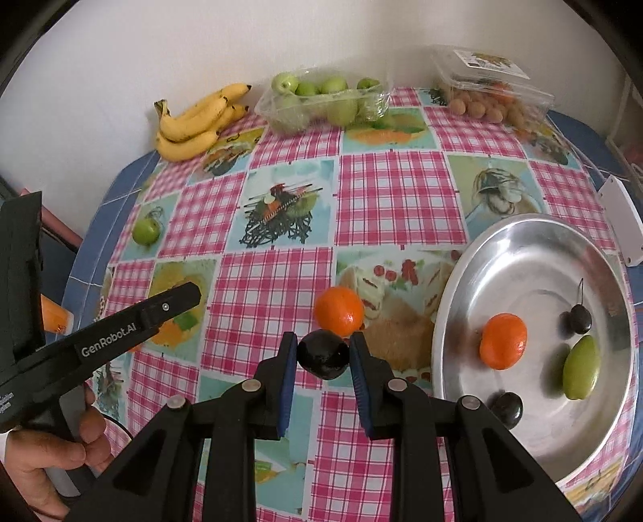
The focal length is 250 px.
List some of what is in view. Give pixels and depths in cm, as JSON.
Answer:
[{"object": "desk", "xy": [394, 192], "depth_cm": 23.0}, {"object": "dark plum", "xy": [322, 353], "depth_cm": 11.4}, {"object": "metal tray", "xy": [522, 257], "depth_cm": 16.5}, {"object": "orange", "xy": [338, 310], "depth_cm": 16.7}]

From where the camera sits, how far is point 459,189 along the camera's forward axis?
0.212 m

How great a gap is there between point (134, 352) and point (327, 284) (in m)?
0.263

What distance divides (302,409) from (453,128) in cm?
36.2

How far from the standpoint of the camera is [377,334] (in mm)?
184

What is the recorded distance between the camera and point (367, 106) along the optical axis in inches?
9.66

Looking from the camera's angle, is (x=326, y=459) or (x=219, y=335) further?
(x=219, y=335)

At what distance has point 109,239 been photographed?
0.368 m

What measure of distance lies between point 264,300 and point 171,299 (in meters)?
0.090

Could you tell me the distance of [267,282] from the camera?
8.91 inches

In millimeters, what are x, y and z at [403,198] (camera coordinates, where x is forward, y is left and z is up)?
(225, -82, 76)

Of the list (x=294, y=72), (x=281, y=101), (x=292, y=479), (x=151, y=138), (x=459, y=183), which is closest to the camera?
(x=292, y=479)

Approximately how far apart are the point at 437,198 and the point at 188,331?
287 mm

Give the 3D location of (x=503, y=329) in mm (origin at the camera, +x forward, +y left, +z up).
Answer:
(128, -122, -36)

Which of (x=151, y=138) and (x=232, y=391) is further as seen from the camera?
(x=151, y=138)

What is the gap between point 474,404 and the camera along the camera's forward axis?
0.063 m

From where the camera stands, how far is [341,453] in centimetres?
15.2

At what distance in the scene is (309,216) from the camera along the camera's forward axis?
245 mm
